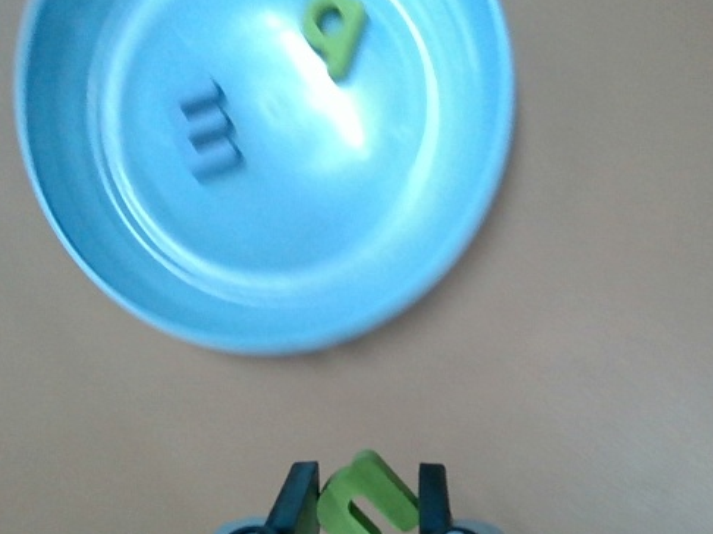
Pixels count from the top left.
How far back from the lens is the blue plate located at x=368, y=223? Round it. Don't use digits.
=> Twenty-four centimetres
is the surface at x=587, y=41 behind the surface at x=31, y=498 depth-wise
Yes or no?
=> No
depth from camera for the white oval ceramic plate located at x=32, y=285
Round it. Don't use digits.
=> Not in view
